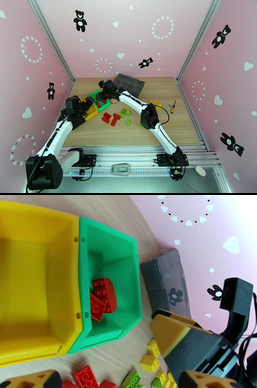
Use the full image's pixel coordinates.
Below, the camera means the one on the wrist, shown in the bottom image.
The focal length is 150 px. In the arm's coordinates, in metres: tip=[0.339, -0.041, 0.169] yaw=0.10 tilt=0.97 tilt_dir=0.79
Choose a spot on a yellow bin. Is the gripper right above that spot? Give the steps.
Yellow bin: at (31, 210)
Going straight down, the gripper lands at: (49, 349)
Gap right in the image ≈ -0.053 m
Gap up in the image ≈ 0.150 m
Image right, in the arm's axes = (cos(yaw), sin(yaw)) = (cos(0.10), sin(0.10)) = (0.995, 0.100)
Image up, in the arm's axes = (-sin(yaw), cos(yaw)) = (-0.100, 0.995)
Move = gap right × image right + gap up × image up = -0.053 × (0.995, 0.100) + 0.150 × (-0.100, 0.995) = (-0.068, 0.144) m
Goal = tip + move = (0.339, -0.041) + (-0.068, 0.144) = (0.271, 0.103) m
Length of the move = √((-0.068)² + 0.144²) = 0.159 m
Lined up (within 0.02 m)? 0.159 ≥ 0.02, so no
